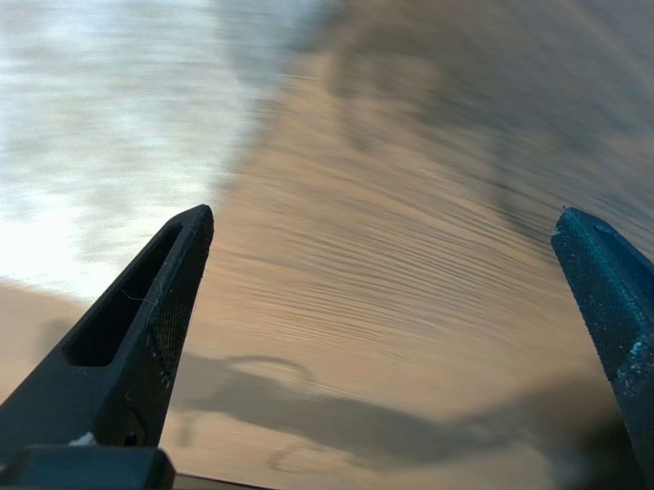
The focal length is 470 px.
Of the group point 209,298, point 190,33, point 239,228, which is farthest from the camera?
point 209,298

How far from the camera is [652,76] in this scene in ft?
0.490

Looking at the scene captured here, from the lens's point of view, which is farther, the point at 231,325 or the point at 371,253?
the point at 231,325

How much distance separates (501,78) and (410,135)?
3.9 cm

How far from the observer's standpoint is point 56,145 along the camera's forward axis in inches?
7.61

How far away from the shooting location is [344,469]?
60.9 centimetres

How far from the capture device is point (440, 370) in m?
0.345

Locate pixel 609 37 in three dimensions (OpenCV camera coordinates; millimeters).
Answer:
(88, -65, 142)

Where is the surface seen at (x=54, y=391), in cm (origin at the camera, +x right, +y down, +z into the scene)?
(-4.2, 2.2, 7.3)

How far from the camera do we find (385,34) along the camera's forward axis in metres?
0.150

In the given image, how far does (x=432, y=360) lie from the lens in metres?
0.333

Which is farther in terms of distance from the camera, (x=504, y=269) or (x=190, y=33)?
(x=504, y=269)

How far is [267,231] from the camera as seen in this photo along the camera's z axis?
0.237m

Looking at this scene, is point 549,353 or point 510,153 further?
point 549,353

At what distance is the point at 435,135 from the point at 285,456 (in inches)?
20.34

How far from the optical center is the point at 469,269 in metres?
0.245

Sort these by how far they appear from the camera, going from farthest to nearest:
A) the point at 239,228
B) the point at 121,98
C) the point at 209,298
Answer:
the point at 209,298, the point at 239,228, the point at 121,98

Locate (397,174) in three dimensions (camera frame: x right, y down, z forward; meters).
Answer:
(0.030, -0.030, 0.197)

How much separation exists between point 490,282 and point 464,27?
0.478 ft

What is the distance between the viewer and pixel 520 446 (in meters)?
0.465

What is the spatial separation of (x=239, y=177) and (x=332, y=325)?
5.40 inches

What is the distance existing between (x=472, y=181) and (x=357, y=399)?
0.269 metres

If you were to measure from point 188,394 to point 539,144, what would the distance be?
15.11 inches
